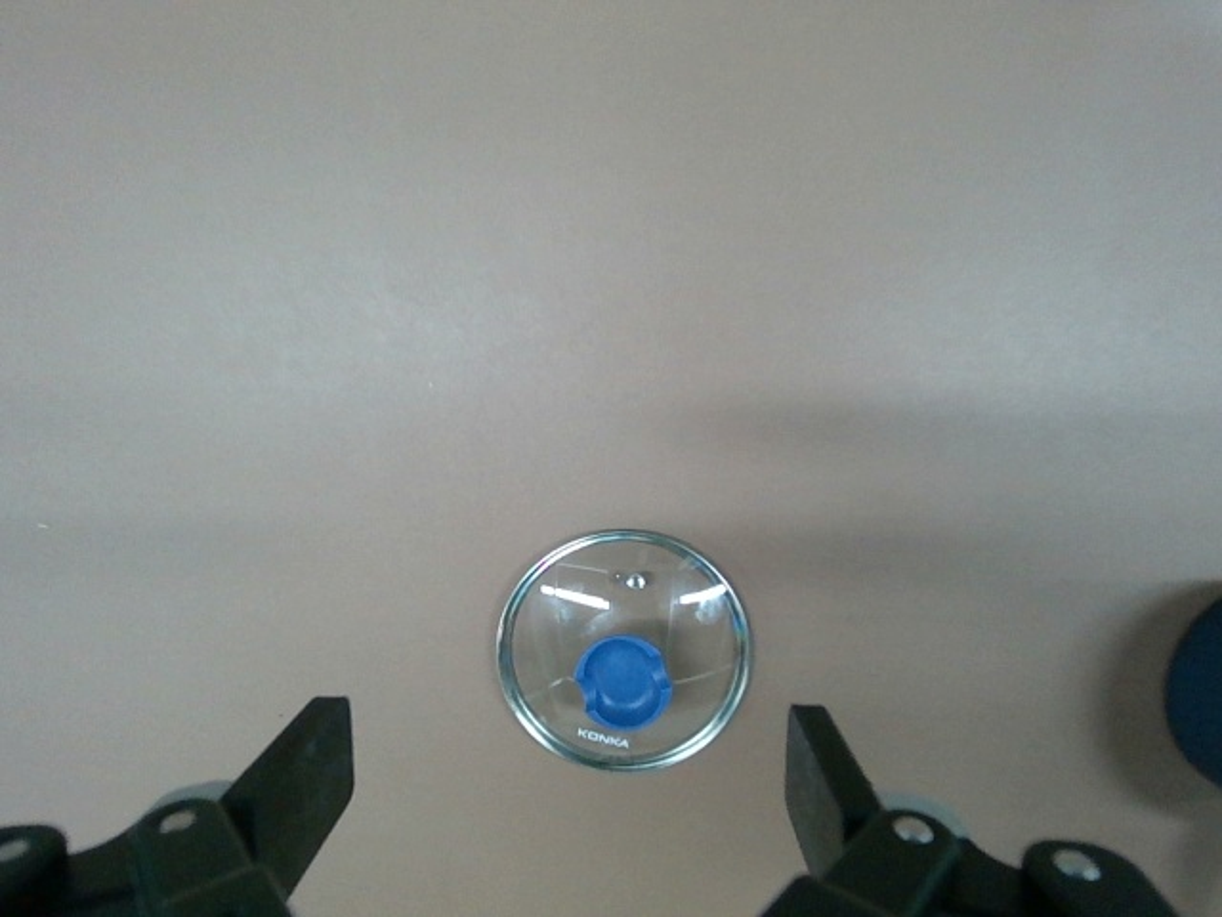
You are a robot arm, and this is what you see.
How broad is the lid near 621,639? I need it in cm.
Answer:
The lid near 621,639 is roughly 17.1cm across.
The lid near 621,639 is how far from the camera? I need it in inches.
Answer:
The depth of the lid near 621,639 is 18.0in.
